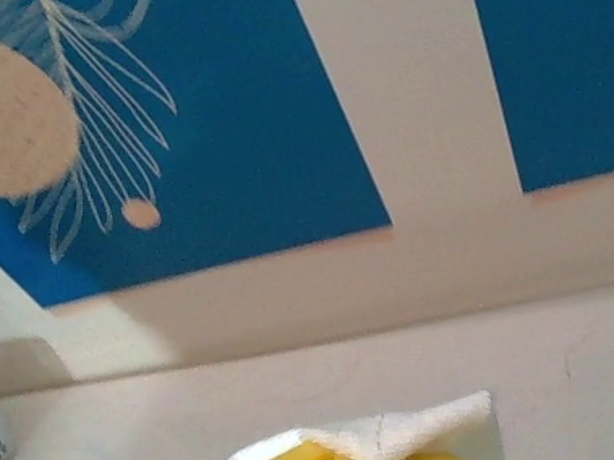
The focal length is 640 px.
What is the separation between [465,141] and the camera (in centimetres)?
52.8

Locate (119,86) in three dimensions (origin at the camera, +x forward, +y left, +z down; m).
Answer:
(0.535, 0.152, -0.117)

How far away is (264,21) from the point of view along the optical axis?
18.97 inches

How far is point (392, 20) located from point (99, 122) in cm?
26.4

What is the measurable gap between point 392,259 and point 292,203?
11.7 cm

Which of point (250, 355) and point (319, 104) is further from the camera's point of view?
point (250, 355)

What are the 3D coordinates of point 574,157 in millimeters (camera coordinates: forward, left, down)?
(526, -228, -62)

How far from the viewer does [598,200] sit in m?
0.550

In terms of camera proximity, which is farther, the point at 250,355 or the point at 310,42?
the point at 250,355

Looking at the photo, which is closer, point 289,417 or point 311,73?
point 311,73

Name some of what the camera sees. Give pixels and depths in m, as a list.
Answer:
- t-shirt [402, 431]: 0.085 m

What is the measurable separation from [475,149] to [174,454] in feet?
1.435

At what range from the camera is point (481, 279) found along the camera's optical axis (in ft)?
2.064

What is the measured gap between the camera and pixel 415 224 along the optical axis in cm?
59.4

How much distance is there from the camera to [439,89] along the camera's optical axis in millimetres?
501

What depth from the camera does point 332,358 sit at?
2.230 feet

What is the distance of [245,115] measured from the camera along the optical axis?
0.538 m

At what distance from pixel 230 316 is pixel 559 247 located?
0.356 meters
